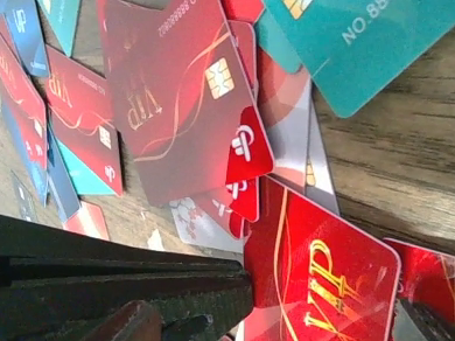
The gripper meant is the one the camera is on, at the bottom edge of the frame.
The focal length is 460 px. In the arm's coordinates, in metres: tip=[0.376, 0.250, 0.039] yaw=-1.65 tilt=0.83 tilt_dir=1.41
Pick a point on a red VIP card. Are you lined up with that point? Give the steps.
Red VIP card: at (323, 275)
Going straight down, the gripper lands at: (345, 284)
Error right in the picture ~ -0.007 m
Error up in the picture ~ -0.002 m
Picture right, in the arm's axes = (cos(yaw), sin(yaw)) = (cos(-1.65), sin(-1.65)) = (-0.079, -0.997)
Picture up, in the arm's axes = (-sin(yaw), cos(yaw)) = (0.997, -0.079)
Move = error right * picture right + error up * picture up = -0.007 * (-0.079, -0.997) + (-0.002) * (0.997, -0.079) = (-0.001, 0.007) m
New position = tip + move = (0.376, 0.250) + (-0.001, 0.007) = (0.375, 0.257) m
Length of the move = sqrt((-0.001)**2 + 0.007**2) = 0.007 m
Lined up (within 0.02 m)? 0.007 < 0.02, so yes
